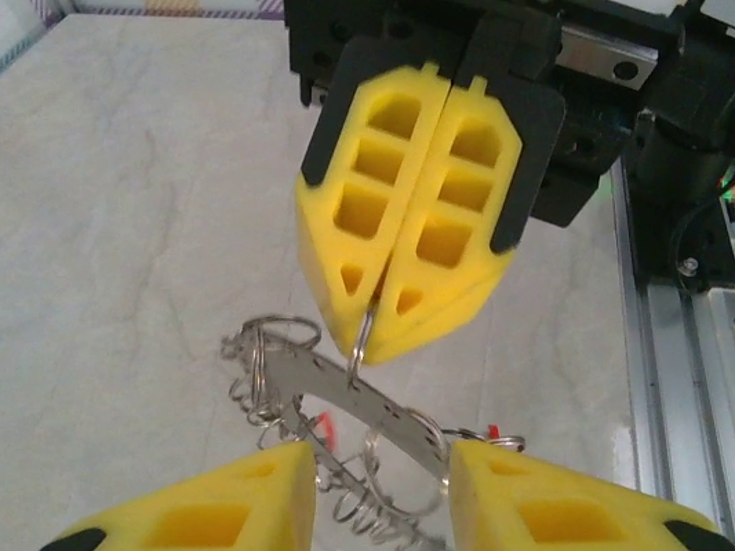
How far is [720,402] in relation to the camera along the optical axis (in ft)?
1.095

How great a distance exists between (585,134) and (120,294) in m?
0.383

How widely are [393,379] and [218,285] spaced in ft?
0.525

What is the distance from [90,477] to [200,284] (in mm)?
154

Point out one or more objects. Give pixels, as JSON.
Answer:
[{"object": "keys", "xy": [335, 382]}, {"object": "keyring", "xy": [359, 351]}]

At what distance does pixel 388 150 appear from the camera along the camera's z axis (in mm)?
117

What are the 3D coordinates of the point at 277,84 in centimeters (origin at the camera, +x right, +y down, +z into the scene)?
(-9.9, -21.1, 59.6)

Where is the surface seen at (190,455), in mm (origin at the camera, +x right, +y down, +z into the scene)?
(-111, 113, 343)

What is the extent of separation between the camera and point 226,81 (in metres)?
0.608

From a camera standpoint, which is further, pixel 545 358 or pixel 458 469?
pixel 545 358

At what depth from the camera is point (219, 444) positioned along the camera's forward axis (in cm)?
34.6

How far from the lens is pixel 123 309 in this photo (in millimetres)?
420

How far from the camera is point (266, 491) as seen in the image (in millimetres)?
73

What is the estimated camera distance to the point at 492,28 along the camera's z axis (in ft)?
0.395

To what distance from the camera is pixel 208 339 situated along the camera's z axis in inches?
15.57

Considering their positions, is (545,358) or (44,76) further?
(44,76)

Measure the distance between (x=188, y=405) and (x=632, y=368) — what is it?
0.970 feet

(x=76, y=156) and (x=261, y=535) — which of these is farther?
(x=76, y=156)
